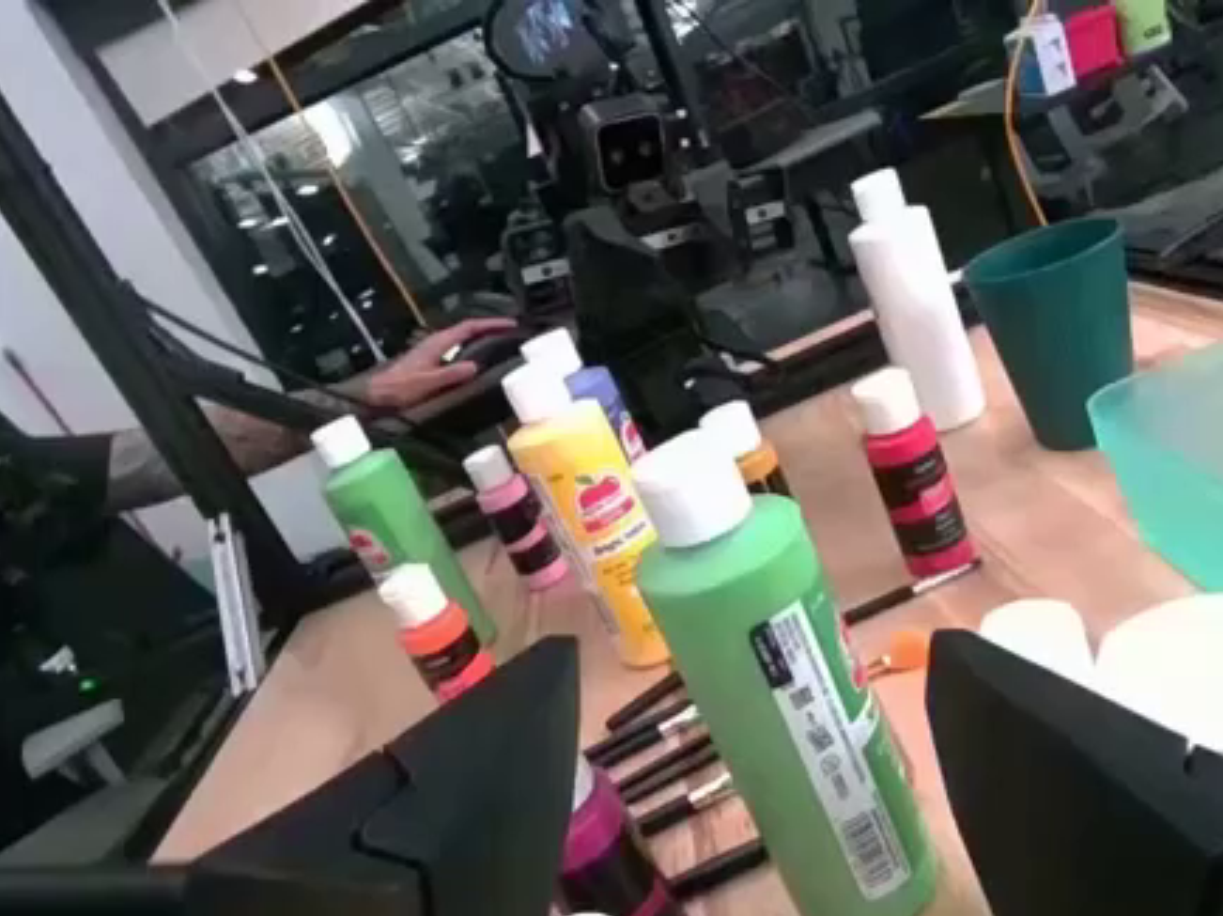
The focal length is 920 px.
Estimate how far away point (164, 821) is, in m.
0.55
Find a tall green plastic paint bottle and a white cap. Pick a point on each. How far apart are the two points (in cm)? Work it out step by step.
Tall green plastic paint bottle: pixel (736, 593), depth ≈ 22.9 cm
White cap: pixel (686, 474), depth ≈ 22.9 cm
Difference across the image ≈ 3.2 cm
Depth difference = 22.9 − 22.9 = 0.0 cm
Straight-line distance = √(difference across the image² + depth difference²) = √(3.2² + 0.0²) = 3.2 cm
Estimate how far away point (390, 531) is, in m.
0.53
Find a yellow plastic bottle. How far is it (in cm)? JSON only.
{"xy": [567, 455], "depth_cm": 42.8}
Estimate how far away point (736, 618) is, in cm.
23.2
